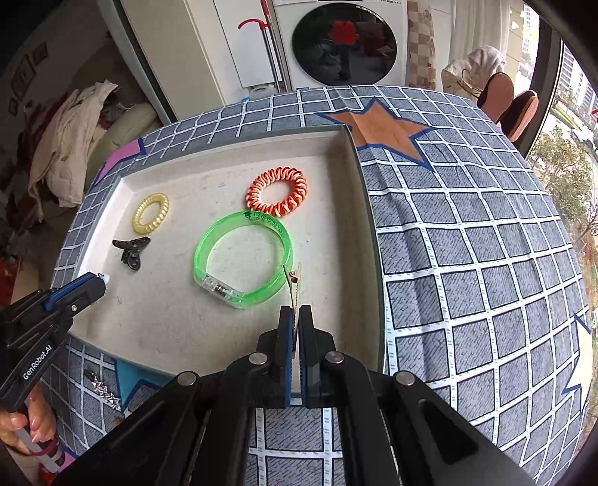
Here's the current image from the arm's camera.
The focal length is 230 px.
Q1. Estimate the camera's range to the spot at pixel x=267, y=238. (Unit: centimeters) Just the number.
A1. 17.8

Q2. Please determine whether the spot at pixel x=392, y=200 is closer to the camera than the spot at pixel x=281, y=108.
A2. yes

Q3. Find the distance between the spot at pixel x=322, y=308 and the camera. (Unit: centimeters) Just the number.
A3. 14.7

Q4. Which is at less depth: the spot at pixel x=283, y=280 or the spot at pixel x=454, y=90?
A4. spot at pixel x=283, y=280

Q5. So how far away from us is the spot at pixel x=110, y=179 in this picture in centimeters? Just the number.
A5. 31.1

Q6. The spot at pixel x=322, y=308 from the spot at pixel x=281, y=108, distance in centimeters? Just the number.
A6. 28.4

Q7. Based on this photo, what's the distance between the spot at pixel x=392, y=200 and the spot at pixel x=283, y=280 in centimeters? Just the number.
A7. 11.3

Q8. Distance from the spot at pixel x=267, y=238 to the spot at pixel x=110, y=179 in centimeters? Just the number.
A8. 36.8

